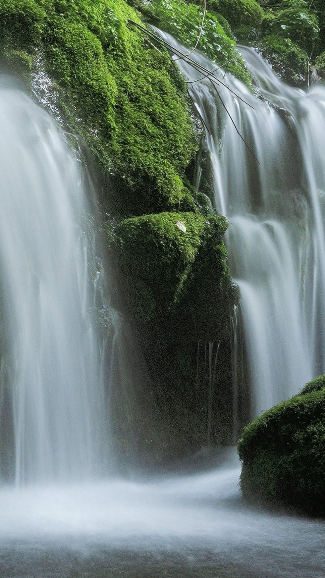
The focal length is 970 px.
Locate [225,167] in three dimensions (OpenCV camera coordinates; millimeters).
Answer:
(488, -932, 7417)

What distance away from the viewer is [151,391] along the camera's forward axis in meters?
6.44

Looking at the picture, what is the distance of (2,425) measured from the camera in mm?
5616

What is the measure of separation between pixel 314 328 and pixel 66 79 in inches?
111

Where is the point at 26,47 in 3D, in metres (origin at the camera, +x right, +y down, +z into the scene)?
(-0.91, -1.61, 6.34)

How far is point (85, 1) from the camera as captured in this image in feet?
22.2

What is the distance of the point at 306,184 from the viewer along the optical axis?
7963mm

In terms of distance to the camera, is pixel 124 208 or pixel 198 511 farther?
pixel 124 208

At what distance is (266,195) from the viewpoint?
25.2 ft

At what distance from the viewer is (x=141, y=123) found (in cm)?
655

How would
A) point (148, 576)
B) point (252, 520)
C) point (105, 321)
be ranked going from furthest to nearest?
point (105, 321) → point (252, 520) → point (148, 576)

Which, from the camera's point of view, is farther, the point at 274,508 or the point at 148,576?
the point at 274,508

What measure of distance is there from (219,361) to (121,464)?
1113 millimetres

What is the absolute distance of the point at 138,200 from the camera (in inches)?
247

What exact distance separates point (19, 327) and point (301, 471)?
5.86 feet

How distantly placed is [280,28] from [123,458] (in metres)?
4.79

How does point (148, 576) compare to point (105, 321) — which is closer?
point (148, 576)

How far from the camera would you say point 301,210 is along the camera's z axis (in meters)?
7.87

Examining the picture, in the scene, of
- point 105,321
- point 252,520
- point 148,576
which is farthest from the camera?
point 105,321

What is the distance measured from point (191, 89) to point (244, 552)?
3.92m

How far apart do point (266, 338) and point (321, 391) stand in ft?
5.68

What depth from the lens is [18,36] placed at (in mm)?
6335

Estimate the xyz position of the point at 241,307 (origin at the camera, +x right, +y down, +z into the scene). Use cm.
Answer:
(55, 12, 684)
